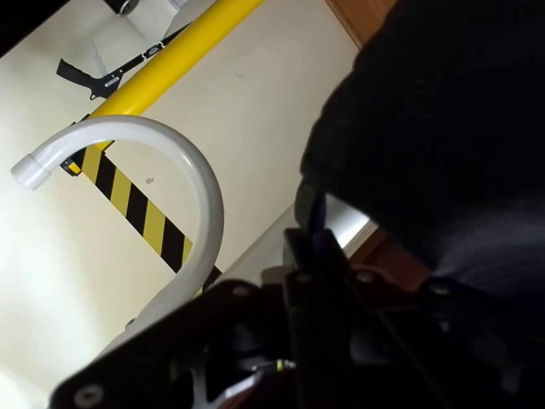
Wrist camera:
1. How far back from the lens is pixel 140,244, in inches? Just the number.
59.1
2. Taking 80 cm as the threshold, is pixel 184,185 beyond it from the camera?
Yep
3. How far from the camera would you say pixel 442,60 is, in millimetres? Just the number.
125
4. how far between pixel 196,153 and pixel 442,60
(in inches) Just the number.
6.5
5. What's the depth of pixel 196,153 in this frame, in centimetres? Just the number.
26.4
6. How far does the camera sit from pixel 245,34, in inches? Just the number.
62.1
